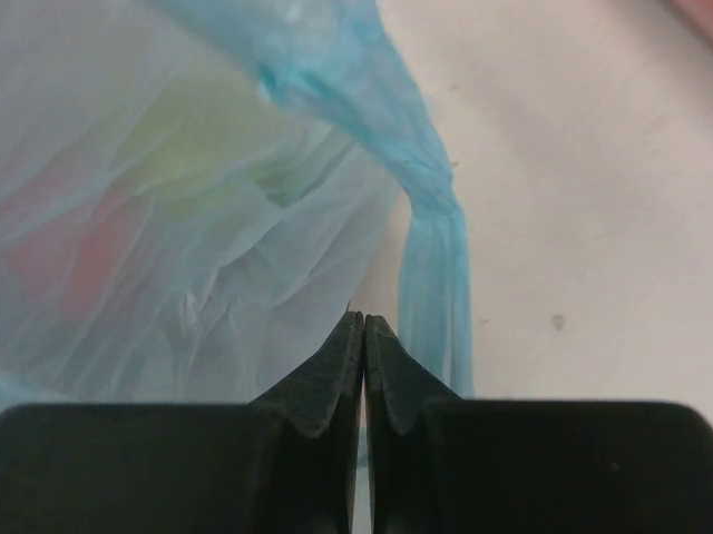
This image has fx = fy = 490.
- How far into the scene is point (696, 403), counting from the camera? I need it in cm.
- 35.3 cm
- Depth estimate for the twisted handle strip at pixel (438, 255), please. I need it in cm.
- 31.2 cm
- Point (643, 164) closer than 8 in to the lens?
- No
